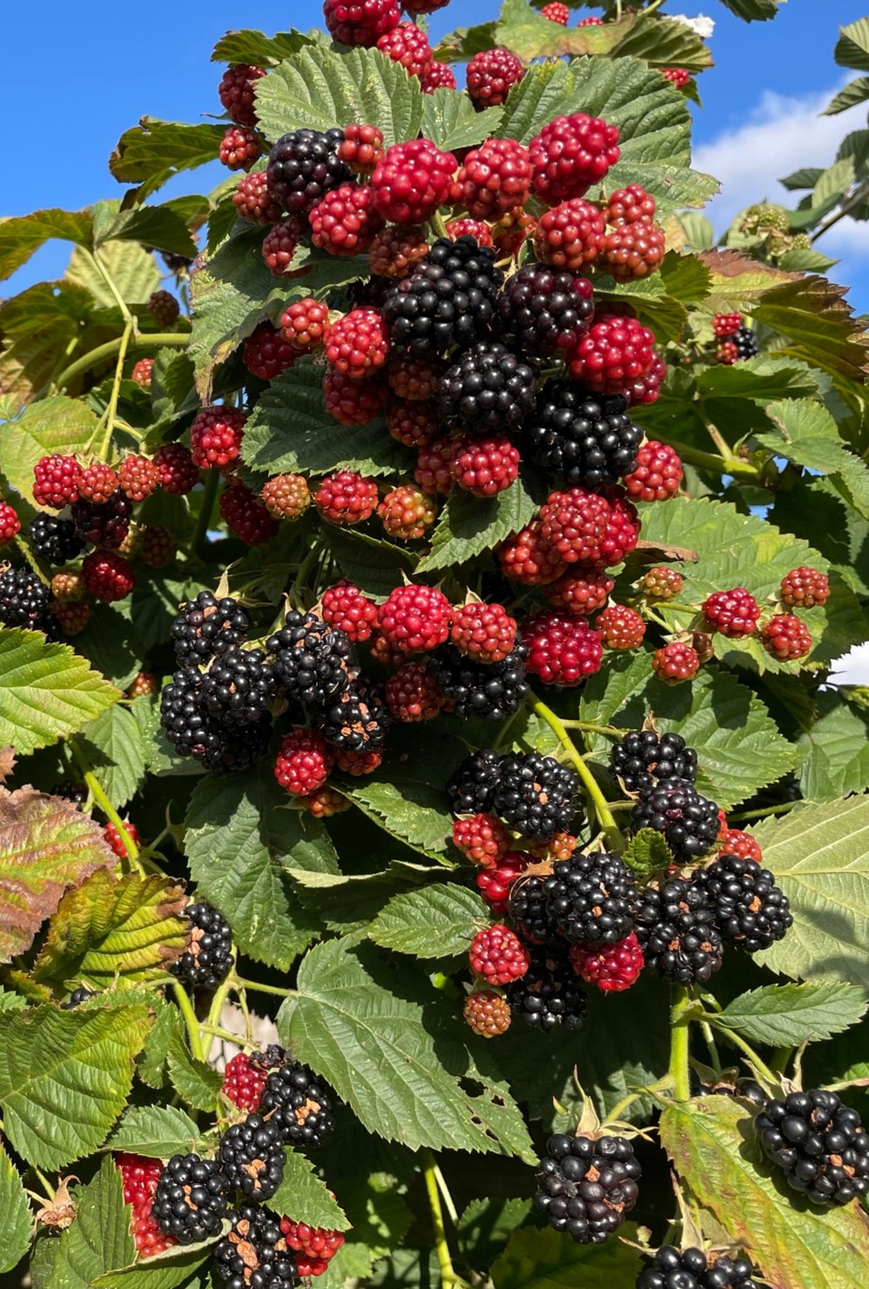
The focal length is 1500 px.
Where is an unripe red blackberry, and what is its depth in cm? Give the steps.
Position in the image: (572, 156)
Edge pixels: (534, 192), (606, 123)
Apparent size = sqrt((606 - 534)**2 + (192 - 123)**2) = 100 px
Physical size ~ 2.0 cm
Distance = focal length * physical size / apparent size = 1500 * 2.0 / 100 = 30.0 cm
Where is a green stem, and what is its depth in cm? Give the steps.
Position in the image: (583, 775)
Edge pixels: (540, 699), (621, 846)
Apparent size = sqrt((621 - 540)**2 + (846 - 699)**2) = 168 px
Physical size ~ 3.6 cm
Distance = focal length * physical size / apparent size = 1500 * 3.6 / 168 = 32.1 cm
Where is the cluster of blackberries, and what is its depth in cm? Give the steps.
Position in the image: (255, 678)
Edge pixels: (173, 678), (379, 696)
Apparent size = sqrt((379 - 173)**2 + (696 - 678)**2) = 207 px
Physical size ~ 4.6 cm
Distance = focal length * physical size / apparent size = 1500 * 4.6 / 207 = 33.3 cm
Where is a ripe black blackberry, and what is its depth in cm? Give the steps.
Position in the image: (445, 298)
Edge pixels: (396, 343), (494, 250)
Apparent size = sqrt((494 - 396)**2 + (343 - 250)**2) = 135 px
Physical size ~ 2.6 cm
Distance = focal length * physical size / apparent size = 1500 * 2.6 / 135 = 28.9 cm
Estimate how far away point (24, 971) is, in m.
0.364
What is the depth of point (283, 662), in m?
0.319
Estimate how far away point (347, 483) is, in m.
0.316
